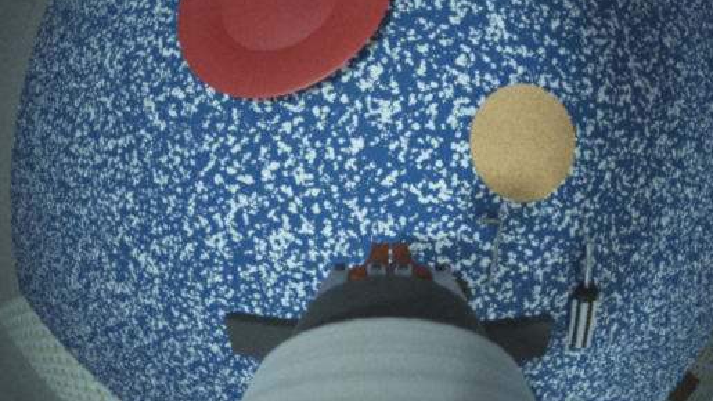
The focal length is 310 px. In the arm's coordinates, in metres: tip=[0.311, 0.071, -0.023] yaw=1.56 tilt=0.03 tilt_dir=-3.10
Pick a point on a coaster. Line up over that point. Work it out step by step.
Coaster: at (522, 143)
Going straight down, the gripper lands at: (390, 226)
Offset right in the picture ≈ 0.095 m
Offset up in the picture ≈ 0.062 m
Picture right, in the arm's axes = (cos(yaw), sin(yaw)) = (cos(1.56), sin(1.56)) = (0.011, 1.000)
Picture up, in the arm's axes = (-sin(yaw), cos(yaw)) = (-1.000, 0.011)
Move = offset right * picture right + offset up * picture up = 0.095 * (0.011, 1.000) + 0.062 * (-1.000, 0.011) = (-0.061, 0.096) m
Goal = tip + move = (0.311, 0.071) + (-0.061, 0.096) = (0.250, 0.167) m
Length of the move = sqrt((-0.061)^2 + 0.096^2) = 0.114 m
Lined up to begin with (within 0.02 m)? 0.114 >= 0.02, so no
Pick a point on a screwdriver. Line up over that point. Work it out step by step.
Screwdriver: at (583, 307)
Going straight down, the gripper lands at: (390, 226)
Offset right in the picture ≈ 0.163 m
Offset up in the picture ≈ -0.070 m
Picture right, in the arm's axes = (cos(yaw), sin(yaw)) = (cos(1.56), sin(1.56)) = (0.011, 1.000)
Picture up, in the arm's axes = (-sin(yaw), cos(yaw)) = (-1.000, 0.011)
Move = offset right * picture right + offset up * picture up = 0.163 * (0.011, 1.000) + (-0.070) * (-1.000, 0.011) = (0.072, 0.162) m
Goal = tip + move = (0.311, 0.071) + (0.072, 0.162) = (0.383, 0.233) m
Length of the move = sqrt(0.072^2 + 0.162^2) = 0.177 m
Lined up to begin with (within 0.02 m)? 0.177 >= 0.02, so no
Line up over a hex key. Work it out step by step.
Hex key: at (496, 246)
Going straight down, the gripper lands at: (390, 226)
Offset right in the picture ≈ 0.080 m
Offset up in the picture ≈ -0.016 m
Picture right, in the arm's axes = (cos(yaw), sin(yaw)) = (cos(1.56), sin(1.56)) = (0.011, 1.000)
Picture up, in the arm's axes = (-sin(yaw), cos(yaw)) = (-1.000, 0.011)
Move = offset right * picture right + offset up * picture up = 0.080 * (0.011, 1.000) + (-0.016) * (-1.000, 0.011) = (0.017, 0.080) m
Goal = tip + move = (0.311, 0.071) + (0.017, 0.080) = (0.328, 0.151) m
Length of the move = sqrt(0.017^2 + 0.080^2) = 0.082 m
Lined up to begin with (within 0.02 m)? 0.082 >= 0.02, so no
